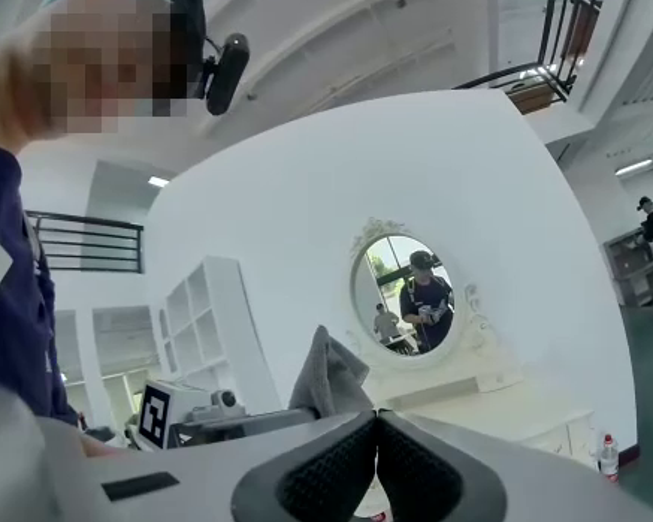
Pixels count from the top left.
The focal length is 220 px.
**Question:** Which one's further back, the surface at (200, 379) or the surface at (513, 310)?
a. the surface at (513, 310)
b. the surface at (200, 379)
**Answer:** b. the surface at (200, 379)

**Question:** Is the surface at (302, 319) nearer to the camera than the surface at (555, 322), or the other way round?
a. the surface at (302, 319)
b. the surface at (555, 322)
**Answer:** b. the surface at (555, 322)

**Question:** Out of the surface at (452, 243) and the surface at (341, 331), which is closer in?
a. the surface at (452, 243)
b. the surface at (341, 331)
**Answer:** a. the surface at (452, 243)

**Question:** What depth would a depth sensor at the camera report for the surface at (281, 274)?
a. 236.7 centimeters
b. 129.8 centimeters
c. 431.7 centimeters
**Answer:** b. 129.8 centimeters

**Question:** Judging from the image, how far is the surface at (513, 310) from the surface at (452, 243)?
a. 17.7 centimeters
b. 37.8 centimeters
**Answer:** b. 37.8 centimeters

